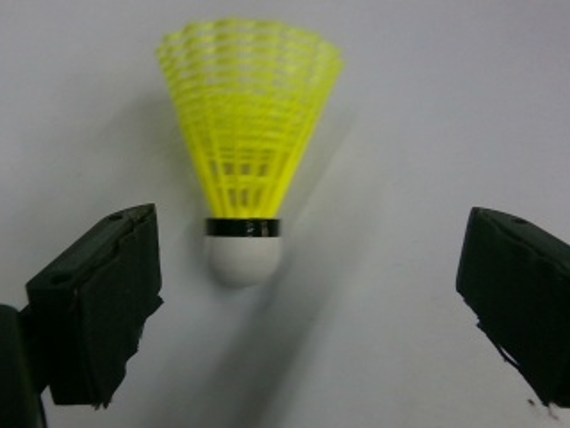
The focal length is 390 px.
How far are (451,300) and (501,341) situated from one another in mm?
79

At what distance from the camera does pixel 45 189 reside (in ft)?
0.460

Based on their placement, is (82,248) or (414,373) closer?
(82,248)

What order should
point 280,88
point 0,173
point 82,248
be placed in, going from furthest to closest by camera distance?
1. point 0,173
2. point 280,88
3. point 82,248

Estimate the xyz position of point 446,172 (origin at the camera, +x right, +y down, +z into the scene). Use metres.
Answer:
(0.072, -0.019, 0.175)

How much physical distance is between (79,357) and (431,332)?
13.0cm

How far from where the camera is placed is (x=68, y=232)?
0.138 meters

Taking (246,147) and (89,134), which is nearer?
(246,147)

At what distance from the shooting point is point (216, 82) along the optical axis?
0.113 meters

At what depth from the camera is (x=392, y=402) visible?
14.2 cm

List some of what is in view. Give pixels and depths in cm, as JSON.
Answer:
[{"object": "yellow shuttlecock", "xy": [248, 152], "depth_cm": 12.0}]

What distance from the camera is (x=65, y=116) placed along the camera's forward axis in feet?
0.490

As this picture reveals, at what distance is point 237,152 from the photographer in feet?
0.391

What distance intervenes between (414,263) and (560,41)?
6.16 inches

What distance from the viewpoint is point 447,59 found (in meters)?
0.193

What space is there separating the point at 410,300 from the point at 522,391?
0.184 ft

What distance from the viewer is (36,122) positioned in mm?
147

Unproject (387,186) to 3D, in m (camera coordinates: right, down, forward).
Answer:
(0.044, -0.012, 0.167)
